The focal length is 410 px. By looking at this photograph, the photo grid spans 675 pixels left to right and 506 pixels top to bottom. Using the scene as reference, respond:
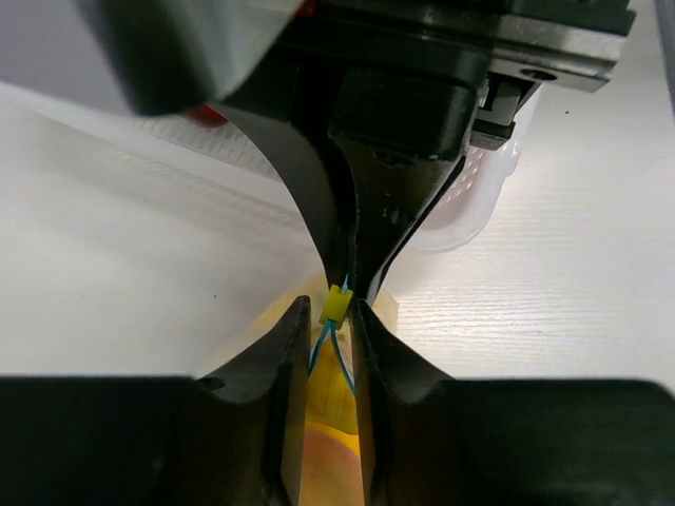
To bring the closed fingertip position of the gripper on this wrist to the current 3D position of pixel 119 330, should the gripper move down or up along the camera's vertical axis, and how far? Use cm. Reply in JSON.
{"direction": "down", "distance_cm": 3.8}

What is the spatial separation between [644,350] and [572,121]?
193mm

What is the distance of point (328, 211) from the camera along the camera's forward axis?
115 mm

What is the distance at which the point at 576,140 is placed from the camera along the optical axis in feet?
1.126

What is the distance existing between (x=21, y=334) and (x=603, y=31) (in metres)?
0.403

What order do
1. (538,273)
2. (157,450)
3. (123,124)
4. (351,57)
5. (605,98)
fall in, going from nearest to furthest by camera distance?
(157,450), (351,57), (123,124), (538,273), (605,98)

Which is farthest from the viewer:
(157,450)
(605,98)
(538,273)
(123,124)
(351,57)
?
(605,98)

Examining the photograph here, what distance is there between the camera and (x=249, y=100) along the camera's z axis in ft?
0.241

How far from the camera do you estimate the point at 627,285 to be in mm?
313

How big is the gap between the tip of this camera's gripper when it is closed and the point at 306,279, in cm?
17.3

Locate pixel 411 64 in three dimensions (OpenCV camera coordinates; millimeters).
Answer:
(11, -30, 63)

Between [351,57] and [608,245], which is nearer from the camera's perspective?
[351,57]

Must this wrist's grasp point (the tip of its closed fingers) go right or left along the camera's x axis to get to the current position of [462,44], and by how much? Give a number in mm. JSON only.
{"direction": "right", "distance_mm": 21}

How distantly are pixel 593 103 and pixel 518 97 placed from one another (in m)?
0.316

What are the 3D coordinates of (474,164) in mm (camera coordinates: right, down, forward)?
(82, -56, 250)

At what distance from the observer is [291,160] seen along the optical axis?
0.096m

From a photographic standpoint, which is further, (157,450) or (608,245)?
(608,245)

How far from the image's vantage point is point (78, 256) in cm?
33.7

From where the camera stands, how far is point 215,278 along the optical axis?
0.327m

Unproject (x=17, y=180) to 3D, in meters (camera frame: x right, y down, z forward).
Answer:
(-0.282, -0.067, 0.356)

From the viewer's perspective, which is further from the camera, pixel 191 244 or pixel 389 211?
pixel 191 244

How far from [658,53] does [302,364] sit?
1.445 ft

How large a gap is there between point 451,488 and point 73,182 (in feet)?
1.331

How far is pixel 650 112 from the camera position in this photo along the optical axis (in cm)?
34.7

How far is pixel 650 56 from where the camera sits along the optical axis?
0.360 meters

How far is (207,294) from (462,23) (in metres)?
0.296

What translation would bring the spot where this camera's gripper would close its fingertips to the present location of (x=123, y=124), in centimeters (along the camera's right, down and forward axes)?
(-12.9, -10.0, 9.9)
